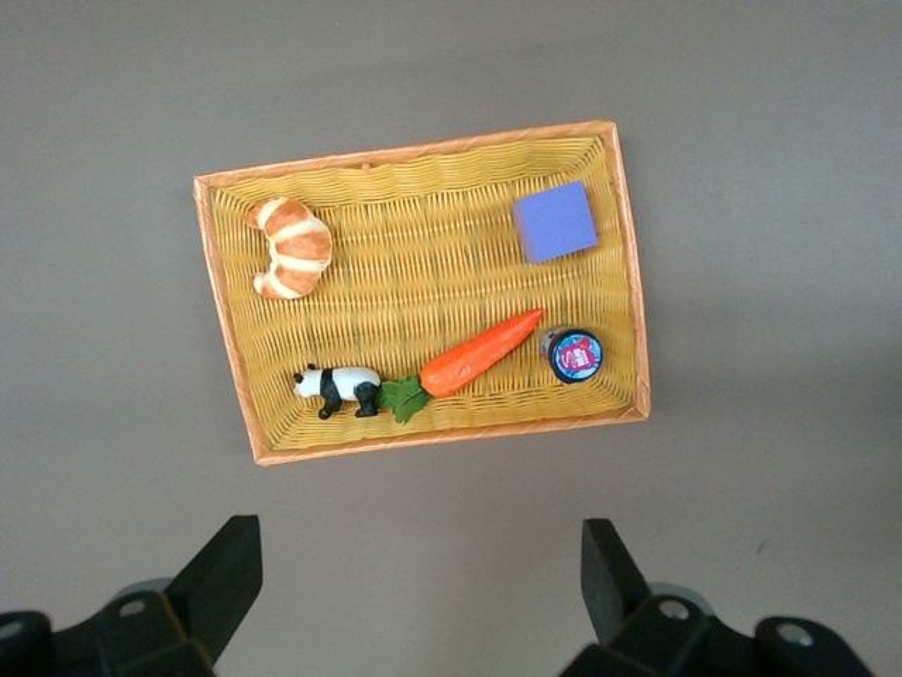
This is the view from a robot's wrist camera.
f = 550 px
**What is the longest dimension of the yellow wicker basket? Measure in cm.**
39.8 cm

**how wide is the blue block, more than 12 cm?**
no

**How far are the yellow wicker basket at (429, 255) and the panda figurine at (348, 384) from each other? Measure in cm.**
15.6 cm

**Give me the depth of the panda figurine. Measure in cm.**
56.0 cm

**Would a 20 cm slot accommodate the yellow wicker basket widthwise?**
no

